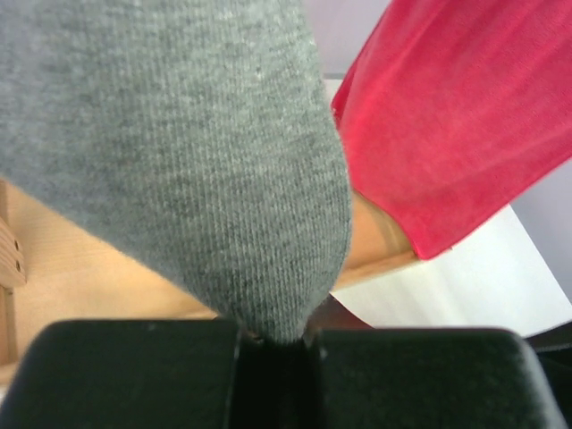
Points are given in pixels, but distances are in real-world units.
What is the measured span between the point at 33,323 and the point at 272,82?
385mm

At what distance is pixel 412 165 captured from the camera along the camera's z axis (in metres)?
0.451

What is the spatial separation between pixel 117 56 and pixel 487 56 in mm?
366

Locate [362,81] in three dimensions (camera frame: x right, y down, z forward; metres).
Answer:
(0.085, -0.161, 0.419)

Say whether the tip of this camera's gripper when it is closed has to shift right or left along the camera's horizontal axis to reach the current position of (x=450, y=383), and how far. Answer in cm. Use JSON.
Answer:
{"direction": "right", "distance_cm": 1.6}

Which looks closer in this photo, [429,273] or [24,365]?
[24,365]

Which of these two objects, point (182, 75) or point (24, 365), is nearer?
point (24, 365)

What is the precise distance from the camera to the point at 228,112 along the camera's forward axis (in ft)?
0.238

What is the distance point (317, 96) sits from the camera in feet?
0.262

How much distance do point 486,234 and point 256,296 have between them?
2.249ft

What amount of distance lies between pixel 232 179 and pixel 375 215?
51.2 centimetres

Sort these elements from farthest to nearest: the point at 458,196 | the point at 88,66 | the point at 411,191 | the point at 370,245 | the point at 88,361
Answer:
the point at 370,245
the point at 411,191
the point at 458,196
the point at 88,66
the point at 88,361

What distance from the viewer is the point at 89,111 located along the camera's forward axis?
0.070 metres

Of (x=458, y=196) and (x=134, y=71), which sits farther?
(x=458, y=196)

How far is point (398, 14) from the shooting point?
355 millimetres

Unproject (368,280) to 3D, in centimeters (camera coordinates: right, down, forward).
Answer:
(11.3, 9.3, 51.0)

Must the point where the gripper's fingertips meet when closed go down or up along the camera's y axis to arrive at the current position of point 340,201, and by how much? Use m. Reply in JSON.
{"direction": "up", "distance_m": 0.022}

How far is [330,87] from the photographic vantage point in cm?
67.8

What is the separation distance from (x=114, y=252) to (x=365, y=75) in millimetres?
355

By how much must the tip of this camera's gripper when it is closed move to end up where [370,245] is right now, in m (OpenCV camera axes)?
(0.122, 0.026, 0.384)

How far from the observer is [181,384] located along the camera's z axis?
0.031m

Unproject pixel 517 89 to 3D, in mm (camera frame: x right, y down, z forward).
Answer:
(217, -121, 333)

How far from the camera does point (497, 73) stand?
0.335 m

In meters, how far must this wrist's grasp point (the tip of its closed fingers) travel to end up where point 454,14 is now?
0.315

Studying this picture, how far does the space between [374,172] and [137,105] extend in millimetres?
458

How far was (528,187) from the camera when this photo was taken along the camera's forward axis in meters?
0.375

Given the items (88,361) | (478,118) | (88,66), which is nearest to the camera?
(88,361)
